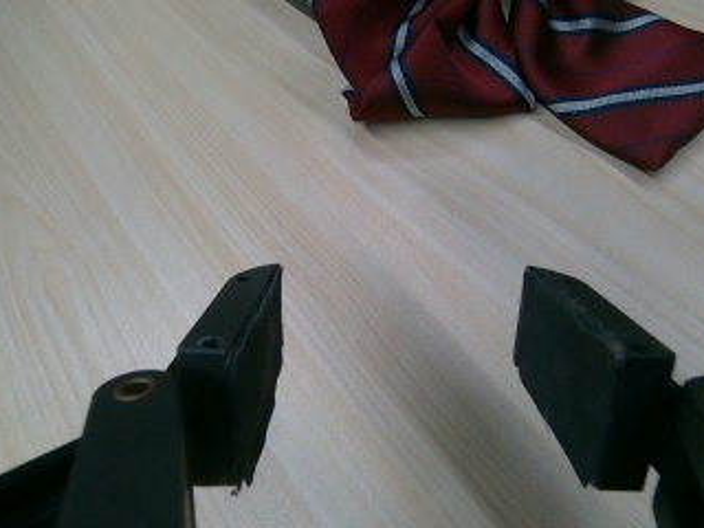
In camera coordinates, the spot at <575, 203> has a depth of 16.0 centimetres.
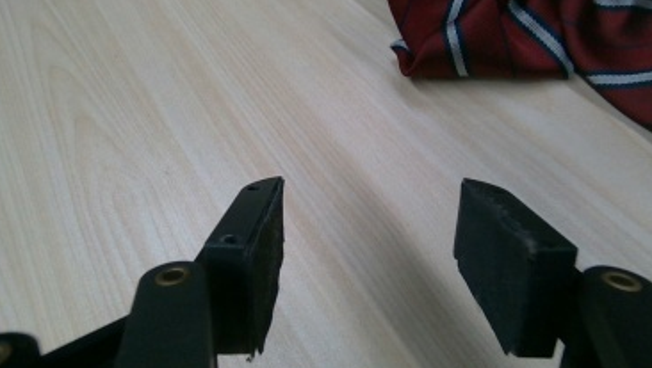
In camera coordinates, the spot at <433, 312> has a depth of 13.7 centimetres.
